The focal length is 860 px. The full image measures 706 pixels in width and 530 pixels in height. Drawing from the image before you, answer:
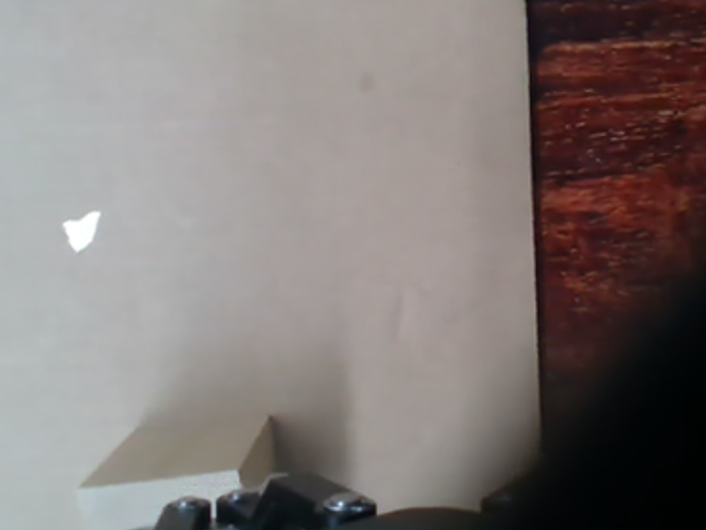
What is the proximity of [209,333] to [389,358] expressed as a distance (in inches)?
3.00

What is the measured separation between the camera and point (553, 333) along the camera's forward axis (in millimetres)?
368

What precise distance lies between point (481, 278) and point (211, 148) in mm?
124

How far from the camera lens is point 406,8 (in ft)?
1.14

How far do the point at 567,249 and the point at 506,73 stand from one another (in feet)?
0.26

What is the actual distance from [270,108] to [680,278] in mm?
187

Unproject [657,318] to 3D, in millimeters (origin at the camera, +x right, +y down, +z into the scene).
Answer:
(131, 23, 362)

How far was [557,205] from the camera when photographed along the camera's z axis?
14.15 inches

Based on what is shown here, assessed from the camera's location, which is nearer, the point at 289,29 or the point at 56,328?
the point at 289,29

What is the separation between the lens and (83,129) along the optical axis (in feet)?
1.20

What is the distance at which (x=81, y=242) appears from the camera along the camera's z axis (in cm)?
37.2

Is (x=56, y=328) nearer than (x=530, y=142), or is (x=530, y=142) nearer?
(x=530, y=142)

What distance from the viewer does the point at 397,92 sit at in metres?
0.35

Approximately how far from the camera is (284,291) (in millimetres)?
368

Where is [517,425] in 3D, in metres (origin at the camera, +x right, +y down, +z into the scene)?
(0.071, 0.069, 0.370)

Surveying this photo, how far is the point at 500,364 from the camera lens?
1.201 feet

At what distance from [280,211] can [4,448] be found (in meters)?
0.15

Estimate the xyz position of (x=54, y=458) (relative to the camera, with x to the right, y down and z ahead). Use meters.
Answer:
(-0.126, 0.082, 0.387)

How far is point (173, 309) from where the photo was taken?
37.3cm

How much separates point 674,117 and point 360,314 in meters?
0.16
